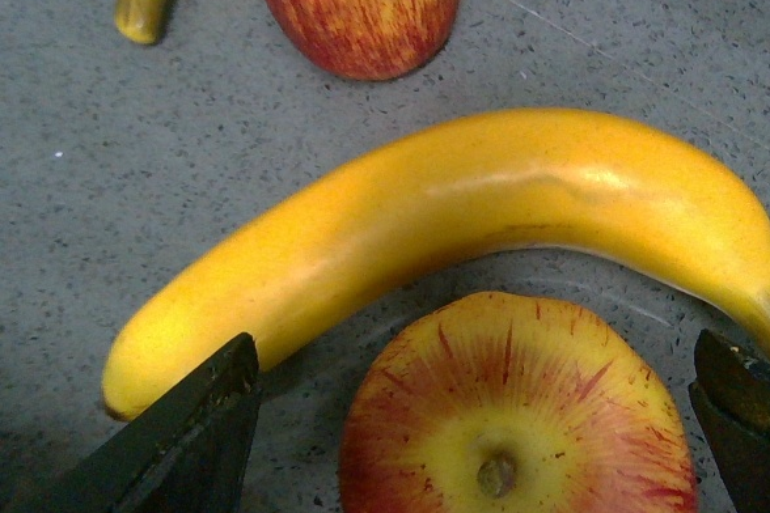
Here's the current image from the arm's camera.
1. how far ahead of the gripper tips is the banana at (604, 185) along its axis
(Unit: millimetres) Tell me briefly.
About 42 millimetres, forward only.
2. Based on the wrist camera, what up or down move of the end effector aligns it with the banana at (604, 185)? (Unit: millimetres) Tell me briefly.
Target offset 13 millimetres up.
3. In which direction and by how much should the end effector translate sideways to align with the banana at (604, 185)? (Unit: millimetres) Tell me briefly.
38 millimetres right or so.
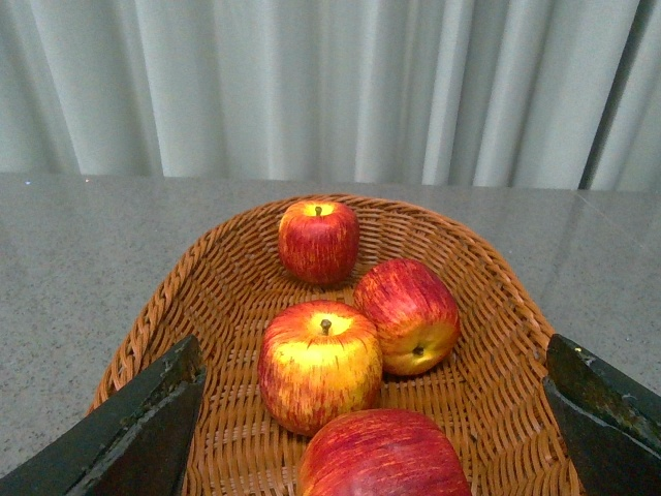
4. how far ahead of the gripper tips is the brown woven basket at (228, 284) along its axis
(Unit: millimetres) Tell me briefly.
About 198 millimetres, forward only.
5. Based on the wrist camera, what up or down move of the end effector aligns it with the red apple at (384, 452)? (Unit: millimetres) Tell me briefly.
Target offset 74 millimetres down.
6. In which direction and by how much should the end effector translate sideways to align with the brown woven basket? (Unit: millimetres) Tell me briefly.
90 millimetres left or so.
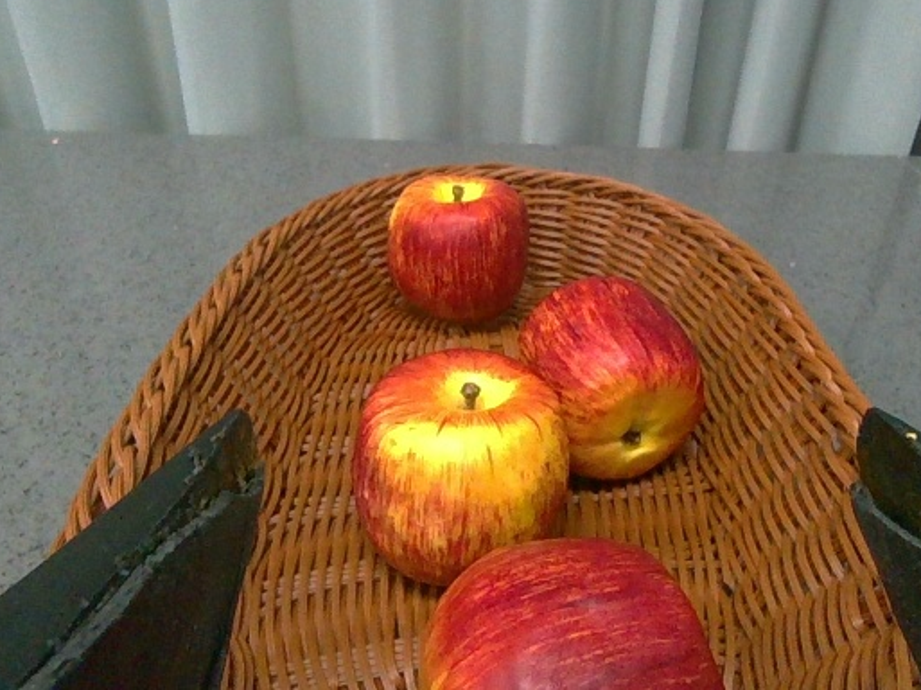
7. how far ahead of the gripper tips is the red apple at (575, 613) along its axis
(Unit: millimetres) Tell me briefly.
About 20 millimetres, forward only.
8. Based on the wrist camera, what up or down move of the end effector aligns it with the red apple at (575, 613)? (Unit: millimetres) Tell me briefly.
Target offset 74 millimetres down.
9. In which direction and by how much should the end effector translate sideways to align with the red apple at (575, 613)? (Unit: millimetres) Tell me briefly.
12 millimetres right or so.
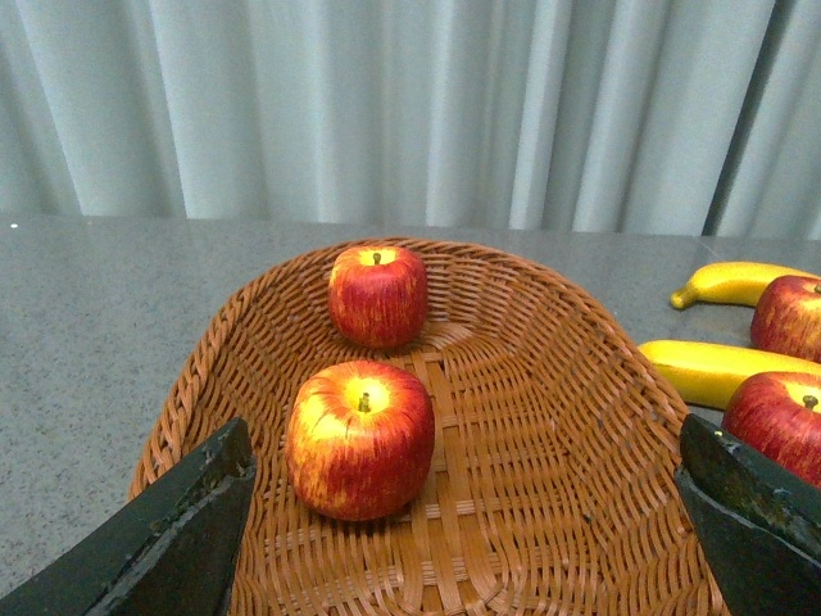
10. how far ahead of the gripper tips is the red apple at (774, 411) along its axis
(Unit: millimetres) Tell me briefly.
About 118 millimetres, forward only.
11. Based on the wrist camera, what up or down move of the end effector aligns it with the brown woven basket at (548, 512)? (Unit: millimetres) Tell me briefly.
Target offset 137 millimetres down.
12. In which direction and by how much should the end effector translate sideways to align with the red apple at (774, 411)? (Unit: millimetres) Tell me briefly.
173 millimetres right or so.
